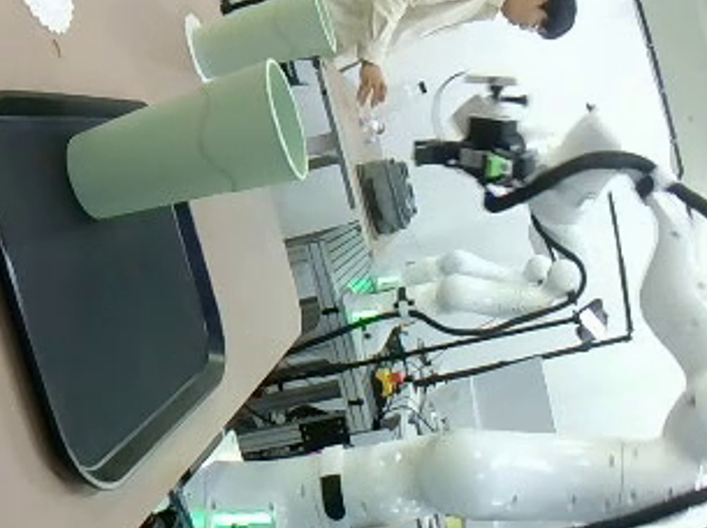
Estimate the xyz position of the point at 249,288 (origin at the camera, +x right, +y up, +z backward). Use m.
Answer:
(-0.123, -0.028, -0.995)

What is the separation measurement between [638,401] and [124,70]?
9.139 ft

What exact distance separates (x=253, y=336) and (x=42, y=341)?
1.575ft

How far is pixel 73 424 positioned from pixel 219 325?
1.050 ft

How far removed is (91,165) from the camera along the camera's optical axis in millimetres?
555

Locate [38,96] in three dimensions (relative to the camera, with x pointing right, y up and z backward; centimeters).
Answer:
(-20.6, 11.8, -53.1)

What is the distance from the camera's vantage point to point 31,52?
56.7 cm

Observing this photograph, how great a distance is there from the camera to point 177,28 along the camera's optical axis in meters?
0.974

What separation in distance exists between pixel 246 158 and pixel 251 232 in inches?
21.72

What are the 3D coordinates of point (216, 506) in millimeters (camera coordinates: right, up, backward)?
(-159, -285, -955)

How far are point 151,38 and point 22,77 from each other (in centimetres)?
34.4

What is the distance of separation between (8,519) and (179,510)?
469mm

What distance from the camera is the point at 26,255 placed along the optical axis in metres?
0.484

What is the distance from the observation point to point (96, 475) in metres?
0.491

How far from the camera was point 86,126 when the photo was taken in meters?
0.613

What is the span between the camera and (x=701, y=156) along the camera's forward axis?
386.3 centimetres

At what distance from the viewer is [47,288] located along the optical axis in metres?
0.505

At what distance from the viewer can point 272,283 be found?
111.9 cm
